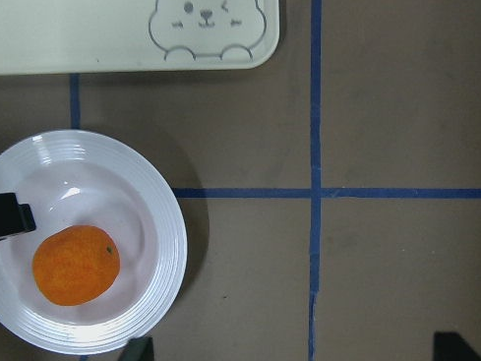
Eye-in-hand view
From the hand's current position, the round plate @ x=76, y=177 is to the left.
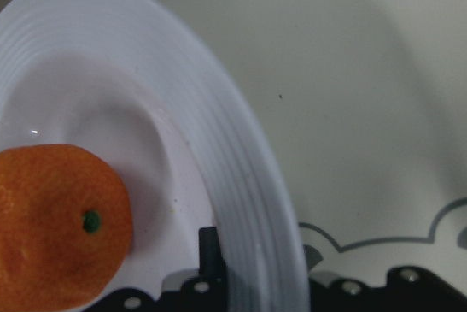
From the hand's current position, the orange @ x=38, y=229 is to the left.
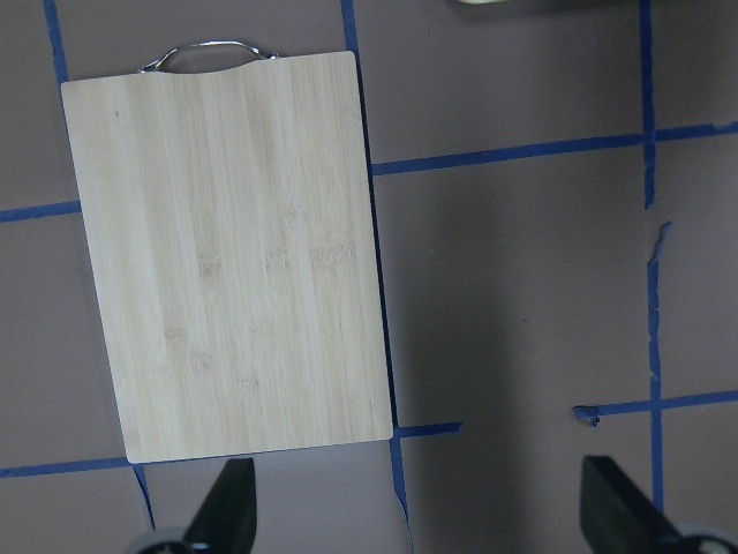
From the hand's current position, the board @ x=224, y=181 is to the left.
